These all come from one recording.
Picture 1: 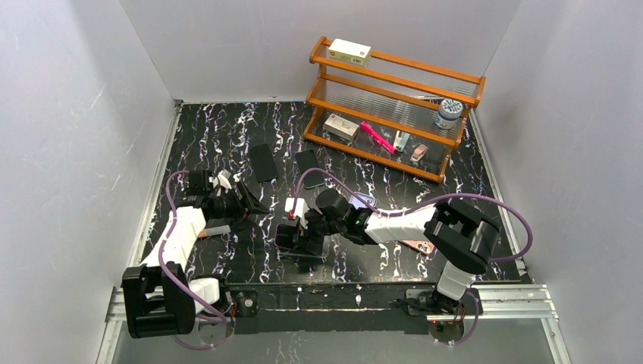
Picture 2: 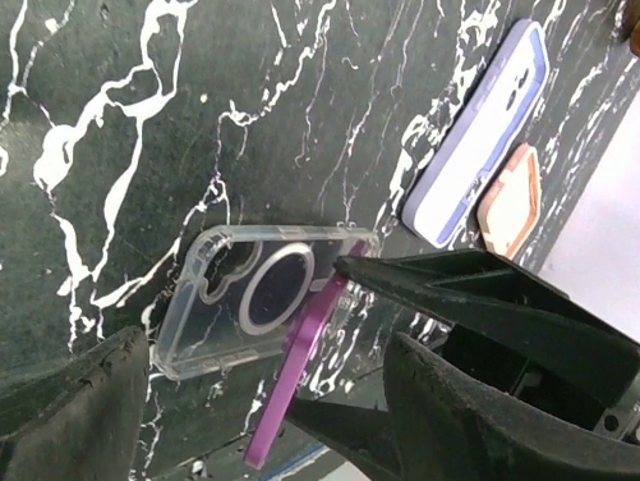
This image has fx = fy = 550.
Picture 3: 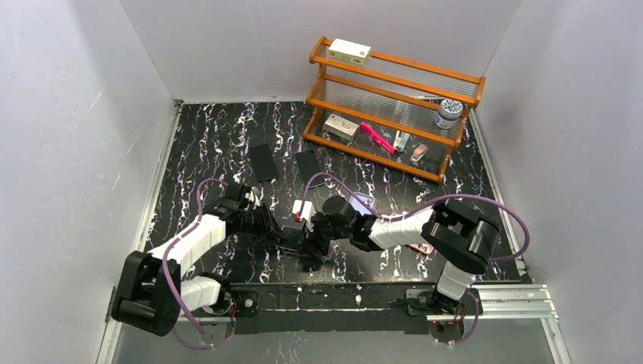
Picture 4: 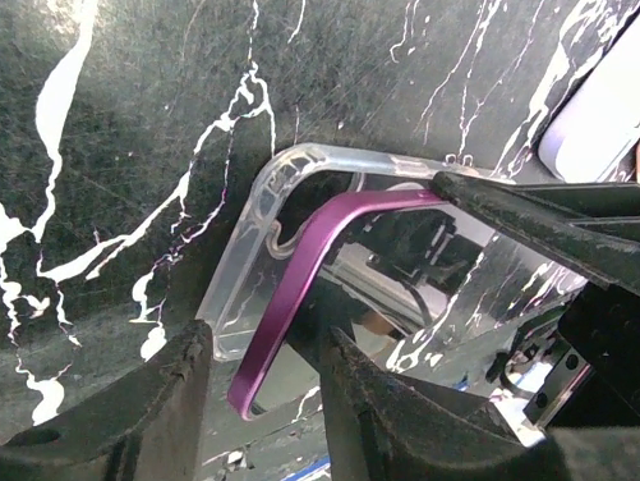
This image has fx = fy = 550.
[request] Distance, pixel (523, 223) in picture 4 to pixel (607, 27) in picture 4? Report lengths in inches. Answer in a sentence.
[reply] It's about 4.9 inches.
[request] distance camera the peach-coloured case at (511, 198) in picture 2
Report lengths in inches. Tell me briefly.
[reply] Roughly 20.4 inches.
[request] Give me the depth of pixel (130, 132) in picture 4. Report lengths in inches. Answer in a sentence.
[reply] Pixel (130, 132) in picture 4 sits about 4.7 inches away.
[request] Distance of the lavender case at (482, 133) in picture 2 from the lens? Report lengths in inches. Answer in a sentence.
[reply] That's 15.5 inches.
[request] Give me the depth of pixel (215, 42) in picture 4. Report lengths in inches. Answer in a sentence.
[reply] I'd estimate 4.7 inches.
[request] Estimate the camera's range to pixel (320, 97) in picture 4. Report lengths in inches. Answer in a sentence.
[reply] Its depth is about 6.0 inches.
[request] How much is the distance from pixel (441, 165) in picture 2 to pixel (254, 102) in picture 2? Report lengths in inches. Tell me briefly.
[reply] approx 6.9 inches
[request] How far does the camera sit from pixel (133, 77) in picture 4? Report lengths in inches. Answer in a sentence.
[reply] The depth is 4.4 inches.
